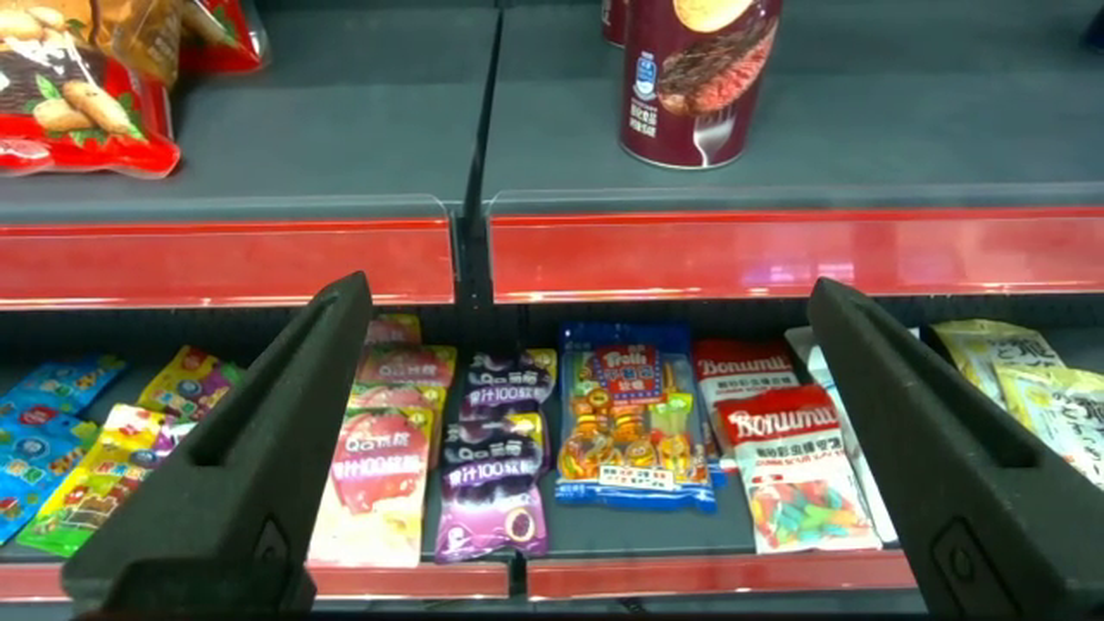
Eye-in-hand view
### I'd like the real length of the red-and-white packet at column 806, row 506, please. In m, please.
0.169 meters

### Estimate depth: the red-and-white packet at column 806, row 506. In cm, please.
57.7 centimeters

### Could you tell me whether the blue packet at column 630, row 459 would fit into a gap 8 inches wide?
yes

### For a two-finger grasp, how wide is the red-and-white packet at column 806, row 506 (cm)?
11.5 centimeters

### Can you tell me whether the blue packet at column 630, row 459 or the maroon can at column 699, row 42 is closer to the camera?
the maroon can

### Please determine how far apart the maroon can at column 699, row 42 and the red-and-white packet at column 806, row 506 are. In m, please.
0.504 meters

